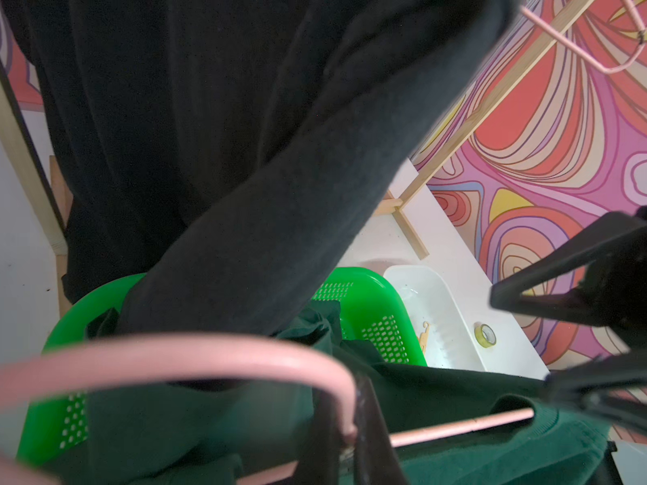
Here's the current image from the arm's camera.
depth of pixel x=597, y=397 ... 111 millimeters
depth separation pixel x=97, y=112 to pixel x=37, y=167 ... 37 millimeters
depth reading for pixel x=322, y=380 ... 74 millimeters
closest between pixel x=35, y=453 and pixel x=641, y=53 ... Pixel x=35, y=453
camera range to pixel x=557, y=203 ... 603 millimeters
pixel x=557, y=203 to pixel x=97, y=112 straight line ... 817 millimeters
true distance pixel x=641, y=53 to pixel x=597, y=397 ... 728 millimeters
